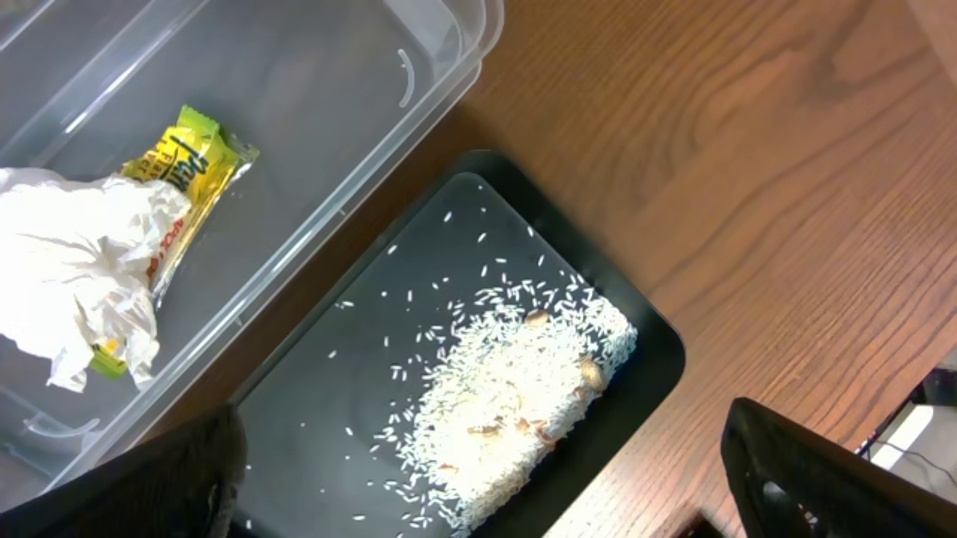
The side of the gripper that the black tray at (646, 360) is on is the right.
Only counting the approach direction, the food scraps at (507, 381) is forward of the fingertip plane by 176 millimetres.
To be in line with the food scraps at (507, 381), the fingertips should slide 20 millimetres to the right.
